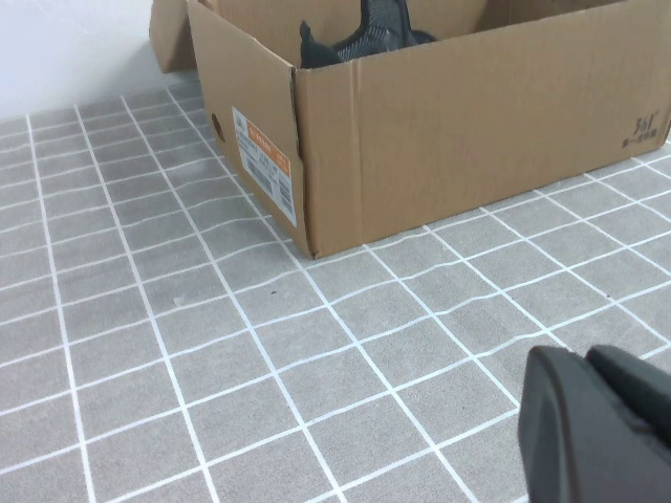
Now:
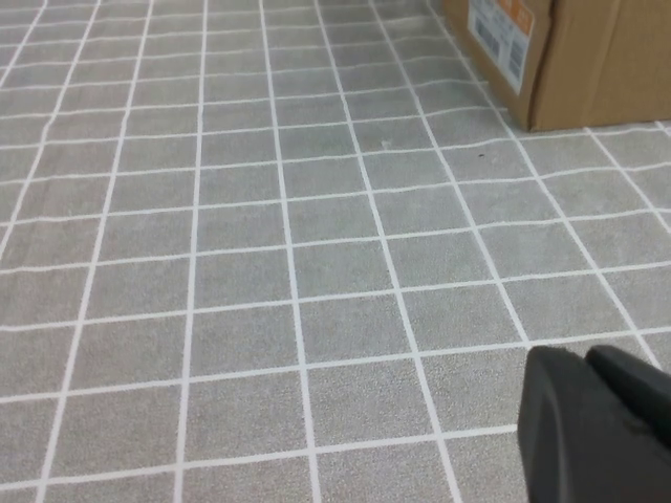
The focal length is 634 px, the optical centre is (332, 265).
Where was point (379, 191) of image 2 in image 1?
[175, 354]
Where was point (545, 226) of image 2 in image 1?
[340, 355]
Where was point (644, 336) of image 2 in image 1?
[442, 450]
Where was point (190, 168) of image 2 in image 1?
out of view
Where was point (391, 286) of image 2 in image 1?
[197, 462]
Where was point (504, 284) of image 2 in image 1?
[309, 428]
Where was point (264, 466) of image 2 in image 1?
out of view
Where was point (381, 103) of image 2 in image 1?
[170, 256]
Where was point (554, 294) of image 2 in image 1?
[356, 427]
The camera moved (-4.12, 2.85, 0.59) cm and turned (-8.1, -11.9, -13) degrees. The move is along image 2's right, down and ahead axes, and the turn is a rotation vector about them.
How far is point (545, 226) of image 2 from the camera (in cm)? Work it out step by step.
Same point in image 1: (340, 355)
Lens distortion: small
Corrected for the turn = (340, 355) rotated by (8.1, 11.9, 13) degrees = (462, 281)
Parallax in x = 462 - 545 = -83 px
Pixels from centre = 462 - 332 = 130 px
Depth = (focal length × move right - pixels from centre × move ahead) / parallax = (634 × (-4.12) - 130 × 0.59) / (-83) = (-2612.08 - 76.7) / (-83) = -2688.78 / (-83) = 32.4 cm
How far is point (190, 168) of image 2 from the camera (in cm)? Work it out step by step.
Same point in image 1: out of view, so can't triangulate
Depth ≈ 37.9 cm
